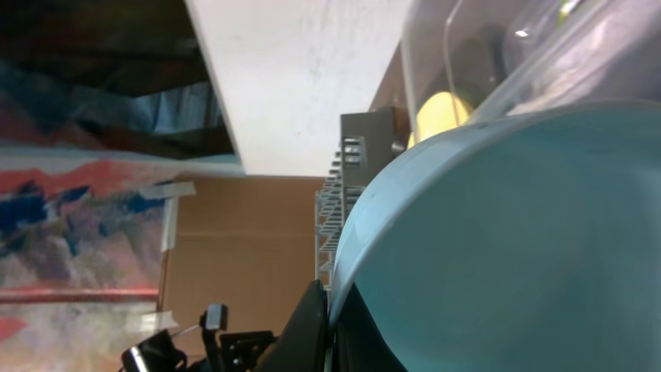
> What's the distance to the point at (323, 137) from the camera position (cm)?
97.6 cm
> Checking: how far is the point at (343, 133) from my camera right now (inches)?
23.8 in
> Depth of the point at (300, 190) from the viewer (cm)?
122.6 cm
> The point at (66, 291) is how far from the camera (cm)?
110.1 cm
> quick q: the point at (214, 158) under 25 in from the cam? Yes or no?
no
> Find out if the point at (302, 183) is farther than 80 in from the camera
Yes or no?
no
